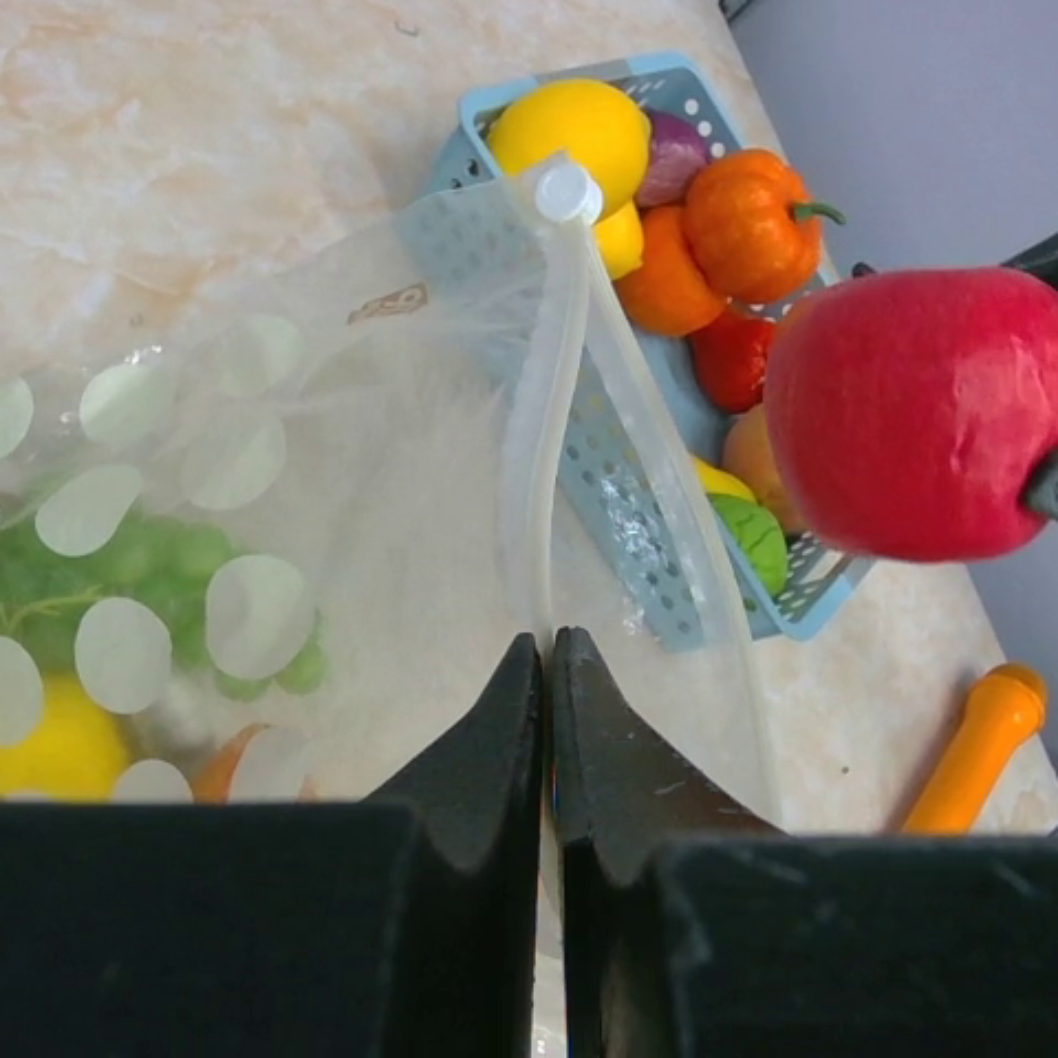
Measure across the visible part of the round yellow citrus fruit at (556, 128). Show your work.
True size ≈ 7.0 cm
Edges: (507, 106), (643, 168)
Size in pixels = √((643 − 507)² + (168 − 106)²) = 149 px
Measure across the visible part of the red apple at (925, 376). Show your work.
True size ≈ 6.6 cm
Edges: (920, 273), (934, 561)
Size in pixels = √((934 − 920)² + (561 − 273)²) = 288 px
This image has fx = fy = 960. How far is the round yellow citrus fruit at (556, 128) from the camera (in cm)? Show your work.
Distance = focal length × true size / size in pixels = 960 × 7.0 / 149 = 45.1 cm
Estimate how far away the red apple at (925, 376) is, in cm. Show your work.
Distance = focal length × true size / size in pixels = 960 × 6.6 / 288 = 22.0 cm
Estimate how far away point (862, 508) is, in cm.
22.1
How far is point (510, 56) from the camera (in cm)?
59.2
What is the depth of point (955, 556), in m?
0.221
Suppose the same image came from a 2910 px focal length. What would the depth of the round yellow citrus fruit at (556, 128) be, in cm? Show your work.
Distance = focal length × true size / size in pixels = 2910 × 7.0 / 149 = 136.7 cm
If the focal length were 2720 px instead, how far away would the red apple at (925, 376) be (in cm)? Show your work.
Distance = focal length × true size / size in pixels = 2720 × 6.6 / 288 = 62.3 cm
